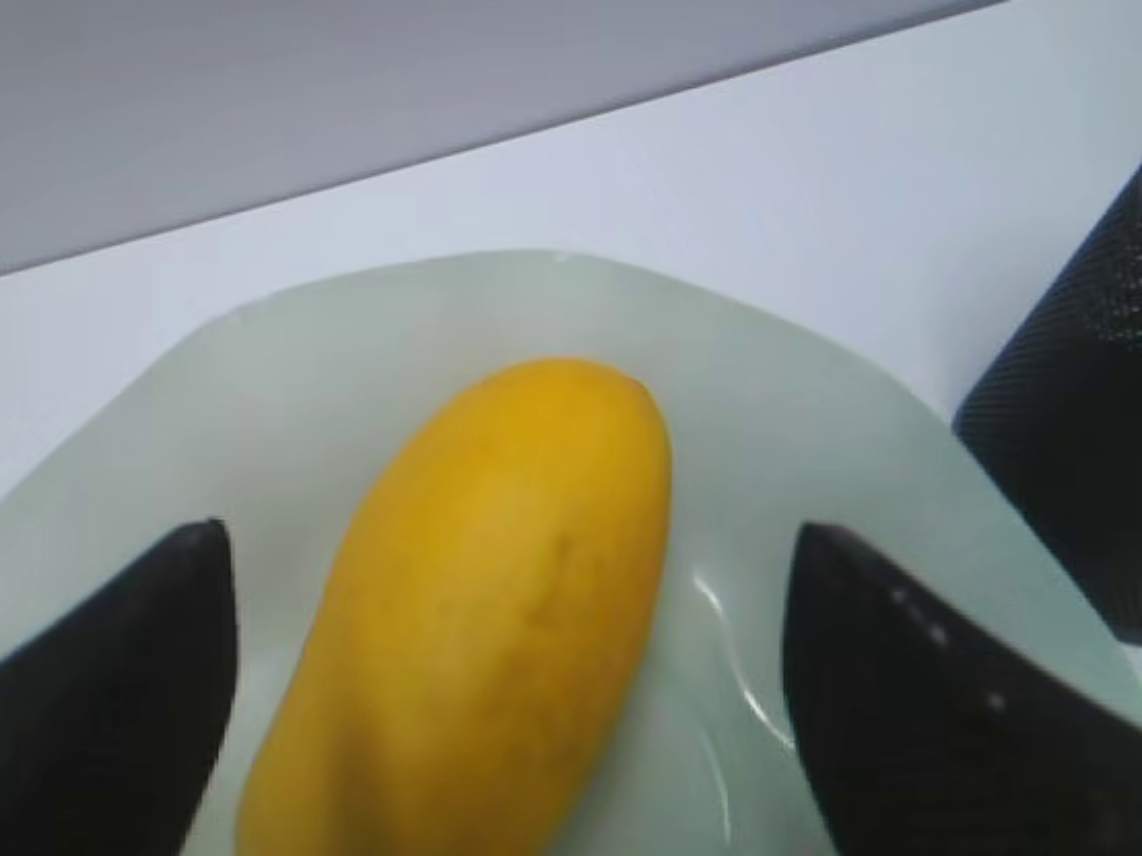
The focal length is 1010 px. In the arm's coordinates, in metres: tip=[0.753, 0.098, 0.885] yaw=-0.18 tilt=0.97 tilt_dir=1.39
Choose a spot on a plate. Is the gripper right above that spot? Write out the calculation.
Plate: at (273, 413)
Spot straight below the gripper: (494, 740)
Offset right in the picture ≈ -0.048 m
Offset up in the picture ≈ 0.069 m
Picture right, in the arm's axes = (cos(yaw), sin(yaw)) = (cos(-0.18), sin(-0.18)) = (0.984, -0.179)
Picture up, in the arm's axes = (-sin(yaw), cos(yaw)) = (0.179, 0.984)
Move = offset right × picture right + offset up × picture up = -0.048 × (0.984, -0.179) + 0.069 × (0.179, 0.984) = (-0.035, 0.076) m
Target = tip + move = (0.753, 0.098) + (-0.035, 0.076) = (0.718, 0.174) m
Length of the move = √((-0.035)² + 0.076²) = 0.084 m
Lined up (within 0.02 m)? 0.084 ≥ 0.02, so no
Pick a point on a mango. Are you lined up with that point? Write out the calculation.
Mango: at (444, 722)
Spot straight below the gripper: (494, 740)
Offset right in the picture ≈ -0.009 m
Offset up in the picture ≈ 0.003 m
Picture right, in the arm's axes = (cos(yaw), sin(yaw)) = (cos(-0.18), sin(-0.18)) = (0.984, -0.179)
Picture up, in the arm's axes = (-sin(yaw), cos(yaw)) = (0.179, 0.984)
Move = offset right × picture right + offset up × picture up = -0.009 × (0.984, -0.179) + 0.003 × (0.179, 0.984) = (-0.008, 0.005) m
Target = tip + move = (0.753, 0.098) + (-0.008, 0.005) = (0.745, 0.103) m
Length of the move = √((-0.008)² + 0.005²) = 0.009 m
Lined up (within 0.02 m)? 0.009 < 0.02, so yes
